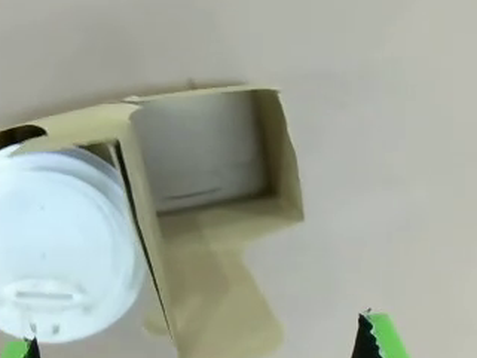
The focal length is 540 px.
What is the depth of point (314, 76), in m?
0.39
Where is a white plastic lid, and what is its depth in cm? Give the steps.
Location: (43, 254)
Edges: (20, 155), (65, 340)
Size in the image = √((65 - 20)² + (340 - 155)²) = 190 px
Actual size ≈ 8.3 cm
Depth = focal length · actual size / size in the image = 540 · 8.3 / 190 = 23.6 cm
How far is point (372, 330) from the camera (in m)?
0.13
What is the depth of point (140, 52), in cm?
38.3
